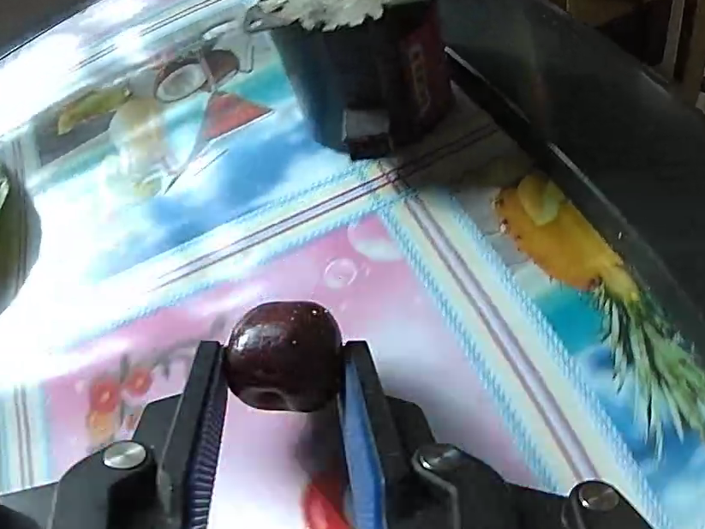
Against the dark red plum, is the dark tin at (361, 73) down or up in the picture? up
Would you say the dark red plum is wider than 5.9 cm? no
